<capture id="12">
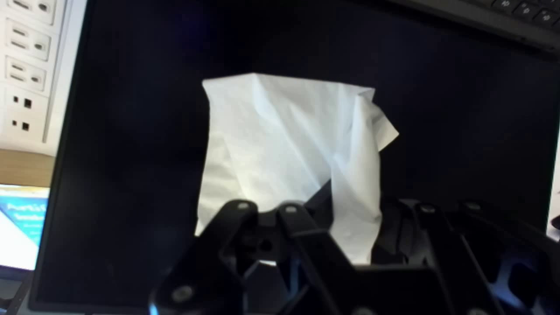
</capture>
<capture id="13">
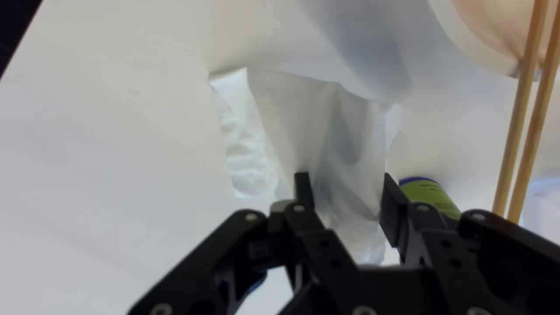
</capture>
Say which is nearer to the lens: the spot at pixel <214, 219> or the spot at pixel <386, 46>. spot at pixel <386, 46>
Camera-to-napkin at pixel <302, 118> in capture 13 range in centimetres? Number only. 16.9
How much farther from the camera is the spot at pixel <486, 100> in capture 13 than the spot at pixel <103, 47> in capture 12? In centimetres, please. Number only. 4.7
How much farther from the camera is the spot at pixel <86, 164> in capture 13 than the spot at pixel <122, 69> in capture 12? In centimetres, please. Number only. 6.2
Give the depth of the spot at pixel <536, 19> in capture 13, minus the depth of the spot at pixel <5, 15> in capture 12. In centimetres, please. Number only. -7.4
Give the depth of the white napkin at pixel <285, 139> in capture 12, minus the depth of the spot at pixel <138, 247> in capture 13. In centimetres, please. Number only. -11.4
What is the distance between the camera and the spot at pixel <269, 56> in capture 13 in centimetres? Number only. 19.9
